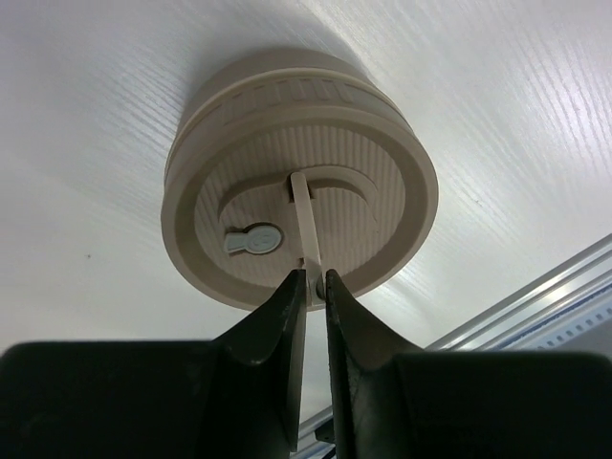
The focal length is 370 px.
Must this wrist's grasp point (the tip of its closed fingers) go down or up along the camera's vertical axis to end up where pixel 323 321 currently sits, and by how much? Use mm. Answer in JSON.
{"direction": "down", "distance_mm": 57}

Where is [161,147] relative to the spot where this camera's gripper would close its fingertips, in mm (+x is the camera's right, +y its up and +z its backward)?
(-77, 61, -40)

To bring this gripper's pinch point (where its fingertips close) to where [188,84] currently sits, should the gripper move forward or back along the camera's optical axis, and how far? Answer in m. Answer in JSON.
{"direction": "forward", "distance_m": 0.022}

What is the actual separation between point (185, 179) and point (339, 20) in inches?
4.00

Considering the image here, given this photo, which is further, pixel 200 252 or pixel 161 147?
pixel 161 147

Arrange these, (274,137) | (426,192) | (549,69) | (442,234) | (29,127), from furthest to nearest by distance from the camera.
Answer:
(442,234) > (549,69) > (29,127) > (426,192) > (274,137)

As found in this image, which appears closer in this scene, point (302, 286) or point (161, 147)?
point (302, 286)

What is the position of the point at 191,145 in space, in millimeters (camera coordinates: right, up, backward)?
(-40, 29, -127)

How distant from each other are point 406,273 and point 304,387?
0.585 feet

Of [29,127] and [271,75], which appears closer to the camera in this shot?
[271,75]

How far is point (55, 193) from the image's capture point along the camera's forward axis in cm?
19.5

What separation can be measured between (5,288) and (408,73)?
10.63 inches

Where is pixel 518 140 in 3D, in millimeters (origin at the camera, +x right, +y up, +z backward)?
(126, 55, -225)

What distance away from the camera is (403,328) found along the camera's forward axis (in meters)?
0.341

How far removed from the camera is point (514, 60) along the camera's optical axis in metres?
0.191

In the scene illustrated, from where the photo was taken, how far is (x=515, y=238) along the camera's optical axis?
28.6 centimetres

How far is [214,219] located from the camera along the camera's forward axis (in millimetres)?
145

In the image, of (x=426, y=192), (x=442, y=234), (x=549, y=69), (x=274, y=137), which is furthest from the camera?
(x=442, y=234)

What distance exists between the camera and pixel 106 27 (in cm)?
15.1

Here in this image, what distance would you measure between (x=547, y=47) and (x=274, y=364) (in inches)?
8.46

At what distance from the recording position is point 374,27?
0.169 m

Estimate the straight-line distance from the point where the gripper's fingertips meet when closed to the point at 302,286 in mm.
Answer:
24

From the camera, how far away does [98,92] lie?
0.547ft

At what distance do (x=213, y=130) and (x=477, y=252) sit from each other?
23.8cm

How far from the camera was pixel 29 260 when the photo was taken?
0.220 metres

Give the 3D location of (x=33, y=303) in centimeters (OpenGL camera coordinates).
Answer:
(-18.3, -4.8, -24.4)

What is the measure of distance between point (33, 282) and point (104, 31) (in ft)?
0.544
